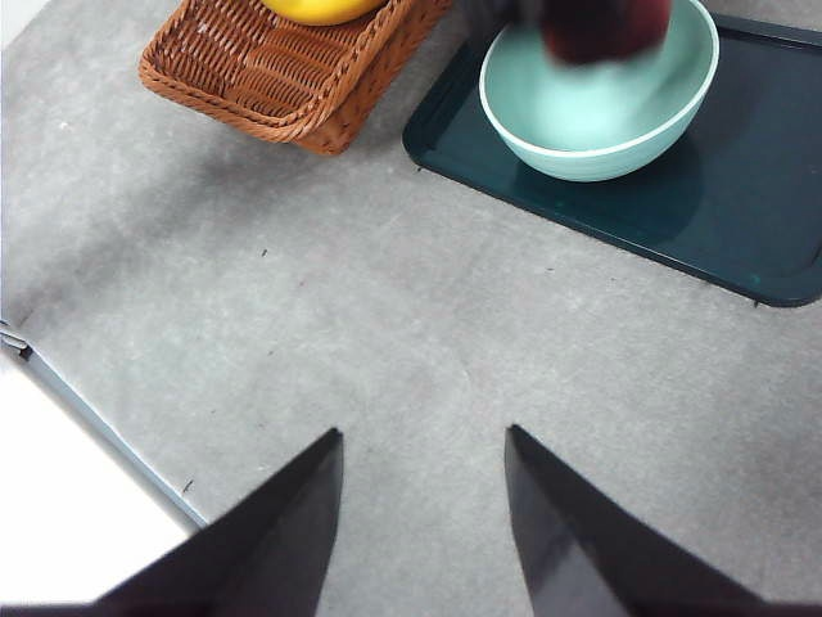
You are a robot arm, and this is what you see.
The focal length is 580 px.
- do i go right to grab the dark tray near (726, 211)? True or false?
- true
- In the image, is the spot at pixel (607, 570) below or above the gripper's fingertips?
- In the image, the spot at pixel (607, 570) is below the gripper's fingertips.
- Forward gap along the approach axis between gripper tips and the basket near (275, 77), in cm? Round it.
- Roughly 39 cm.
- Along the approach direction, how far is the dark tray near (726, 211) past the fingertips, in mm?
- Around 200 mm to go.
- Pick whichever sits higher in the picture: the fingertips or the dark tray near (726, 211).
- The dark tray near (726, 211) is higher in the picture.
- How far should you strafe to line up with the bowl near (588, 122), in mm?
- 101 mm to the right, approximately.
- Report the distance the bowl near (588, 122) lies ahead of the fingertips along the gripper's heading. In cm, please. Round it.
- Approx. 27 cm.
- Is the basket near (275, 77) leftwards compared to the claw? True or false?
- true
